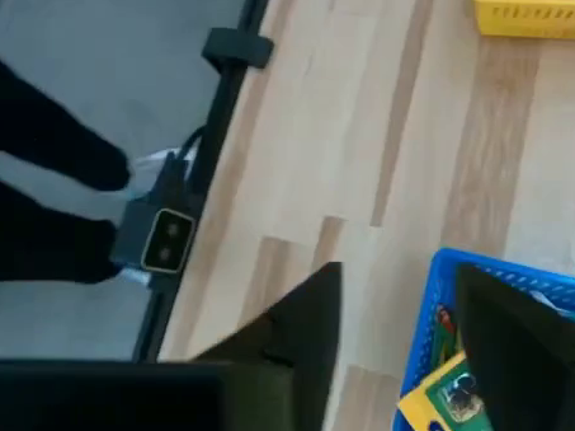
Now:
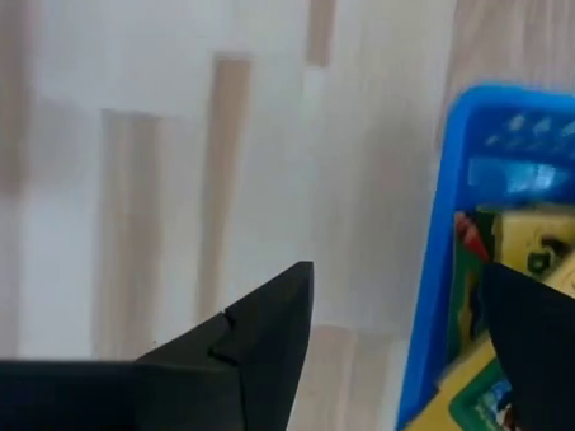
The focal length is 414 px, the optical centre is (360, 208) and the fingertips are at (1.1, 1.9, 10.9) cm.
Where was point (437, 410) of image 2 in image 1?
[417, 393]
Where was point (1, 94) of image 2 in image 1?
[213, 224]
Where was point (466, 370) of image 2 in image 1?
[437, 374]
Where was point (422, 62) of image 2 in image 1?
[428, 231]
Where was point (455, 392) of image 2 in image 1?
[429, 385]
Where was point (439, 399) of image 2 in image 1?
[419, 388]
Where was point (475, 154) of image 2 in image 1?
[443, 279]
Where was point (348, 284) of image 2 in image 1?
[378, 345]
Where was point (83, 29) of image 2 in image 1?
[262, 196]
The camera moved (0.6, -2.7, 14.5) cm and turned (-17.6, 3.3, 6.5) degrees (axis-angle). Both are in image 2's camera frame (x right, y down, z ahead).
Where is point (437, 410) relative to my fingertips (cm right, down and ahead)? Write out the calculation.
Same point in image 1: (417, 393)
Lens distortion: small
Without the rotation = (417, 393) rotated by (17.6, -3.3, -6.5) degrees = (401, 249)
Disparity in y = 249 - 410 = -161 px
Pixels from centre = 249 - 208 = 41 px
Depth = (focal length · move down - pixels from centre · move ahead) / disparity = (414 · (-2.7) - 41 · 14.5) / (-161) = (-1117.8 - 594.5) / (-161) = -1712.3 / (-161) = 10.6 cm
Right of the camera = (x - centre x) · depth / focal length = (437 - 360) · 10.6 / 414 = 2.0 cm
Down from the camera = (y - centre y) · depth / focal length = (410 - 208) · 10.6 / 414 = 5.2 cm
From the fingertips = (right, down, depth) - fingertips = (2.0, 5.2, 10.6) - (1.1, 1.9, 10.9) = (0.9, 3.3, -0.3) cm
If I closed now, would that point be between the fingertips? no
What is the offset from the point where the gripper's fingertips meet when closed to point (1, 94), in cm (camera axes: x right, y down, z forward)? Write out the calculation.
Same point in image 1: (213, 224)
Lens distortion: small
Without the rotation = (213, 224) rotated by (17.6, -3.3, -6.5) degrees = (176, 112)
Disparity in x = 176 - 1 = 175 px
Pixels from centre = 176 - 360 = -184 px
Depth = (focal length · move right - pixels from centre · move ahead) / disparity = (414 · 0.6 - (-184) · 14.5) / 175 = (248.4 - (-2668)) / 175 = 2916.4 / 175 = 16.7 cm
Right of the camera = (x - centre x) · depth / focal length = (1 - 360) · 16.7 / 414 = -14.5 cm
Down from the camera = (y - centre y) · depth / focal length = (94 - 208) · 16.7 / 414 = -4.6 cm
From the fingertips = (right, down, depth) - fingertips = (-14.5, -4.6, 16.7) - (1.1, 1.9, 10.9) = (-15.6, -6.5, 5.8) cm
If I closed now, would that point be between the fingertips? no
